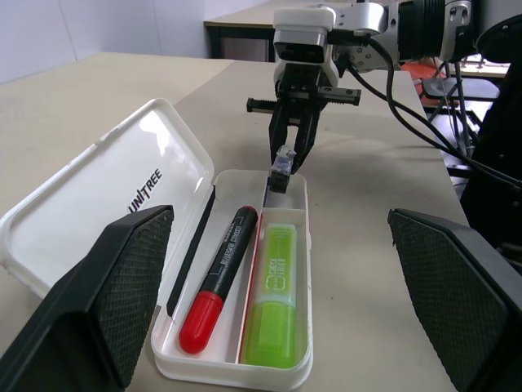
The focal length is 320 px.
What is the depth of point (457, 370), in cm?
6.8
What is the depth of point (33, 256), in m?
0.16
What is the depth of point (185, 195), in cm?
27.8
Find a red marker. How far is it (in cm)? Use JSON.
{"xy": [207, 305], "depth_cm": 20.3}
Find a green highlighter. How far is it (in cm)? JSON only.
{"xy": [269, 345], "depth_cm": 18.2}
